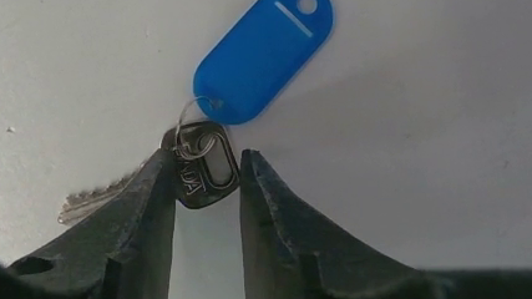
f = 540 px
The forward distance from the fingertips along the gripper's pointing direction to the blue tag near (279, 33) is 0.03 meters.
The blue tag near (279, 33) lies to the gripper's right.
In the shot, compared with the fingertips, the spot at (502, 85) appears higher.
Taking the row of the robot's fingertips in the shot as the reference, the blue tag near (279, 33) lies above it.
